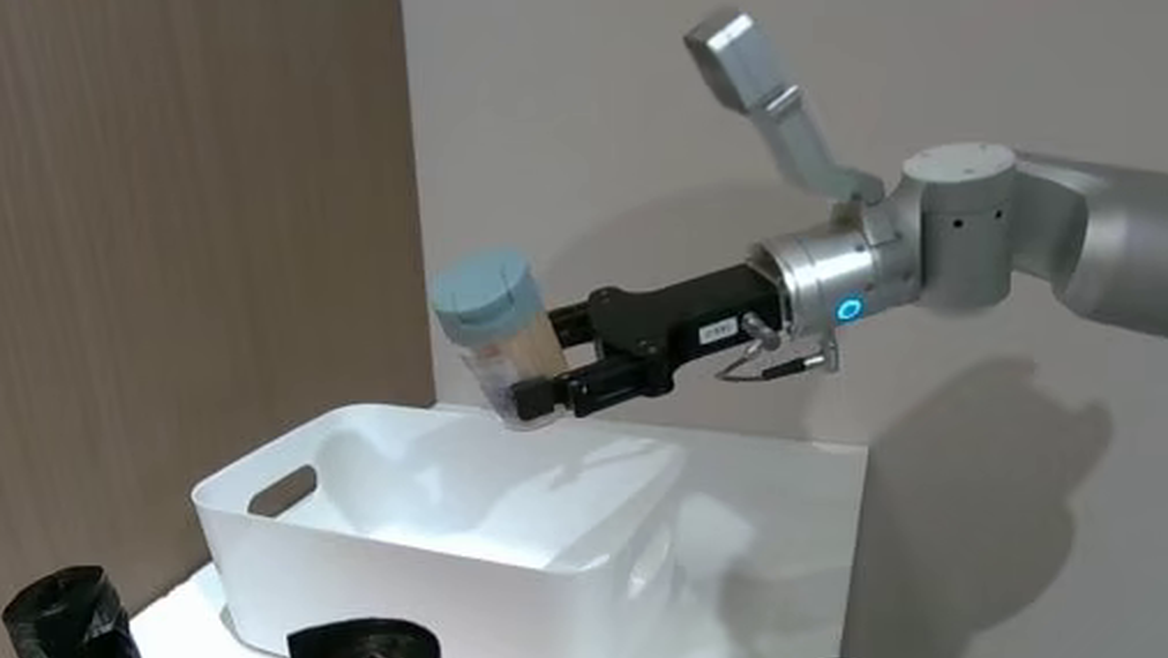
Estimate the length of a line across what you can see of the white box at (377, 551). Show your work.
Physical size ≈ 31.1 cm
Edge pixels: (207, 534), (671, 582)
Size in pixels = √((671 - 207)² + (582 - 534)²) = 466 px
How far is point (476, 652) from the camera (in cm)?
54.4
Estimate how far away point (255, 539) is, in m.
0.564
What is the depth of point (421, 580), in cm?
53.4
